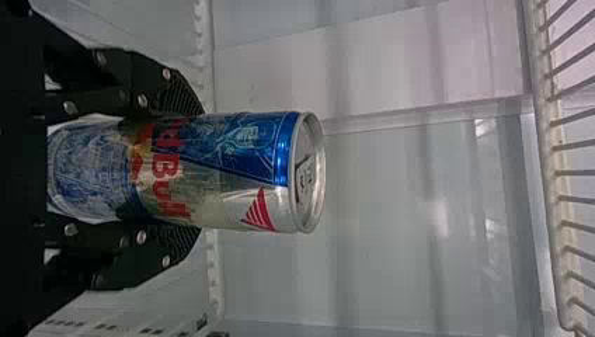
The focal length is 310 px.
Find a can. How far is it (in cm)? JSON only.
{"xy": [215, 172], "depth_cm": 12.5}
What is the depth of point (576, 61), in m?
0.179
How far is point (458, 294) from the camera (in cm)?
24.7
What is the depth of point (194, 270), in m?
0.295
